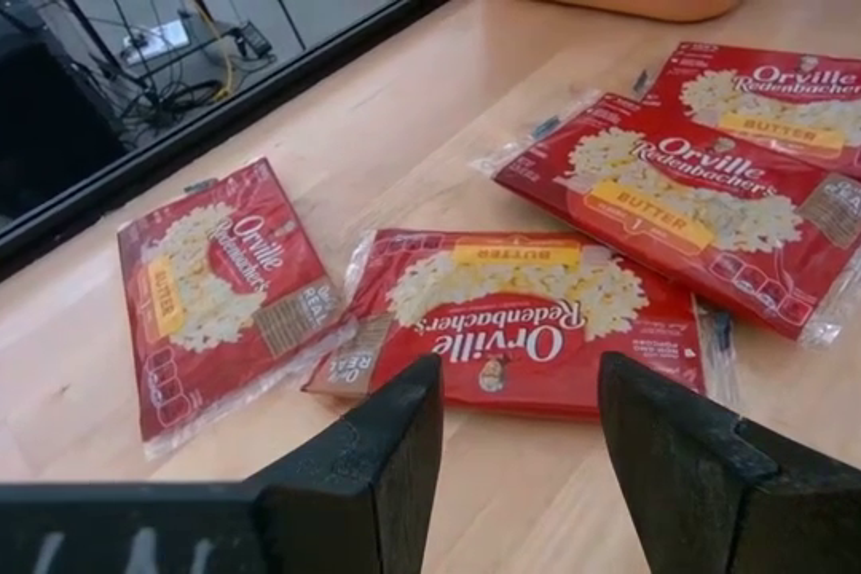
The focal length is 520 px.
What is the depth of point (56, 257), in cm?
33.1
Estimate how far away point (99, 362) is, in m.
0.27
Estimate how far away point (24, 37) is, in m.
1.76
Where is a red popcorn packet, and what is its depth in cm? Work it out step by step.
Pixel: (520, 303)
Edges: (350, 306), (728, 339)
Span in the image = √((728 − 350)² + (339 − 306)²) = 379 px
Actual span ≈ 16.9 cm
Depth = focal length × actual span ÷ span in the image = 520 × 16.9 ÷ 379 = 23.2 cm
